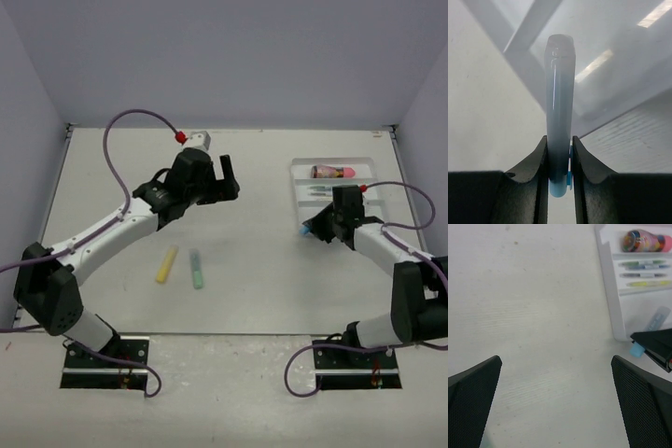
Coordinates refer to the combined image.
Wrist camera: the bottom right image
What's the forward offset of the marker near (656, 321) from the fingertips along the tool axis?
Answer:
That'd be 23.3 cm.
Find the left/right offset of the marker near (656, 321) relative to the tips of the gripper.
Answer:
Estimate: 22.4 cm right.
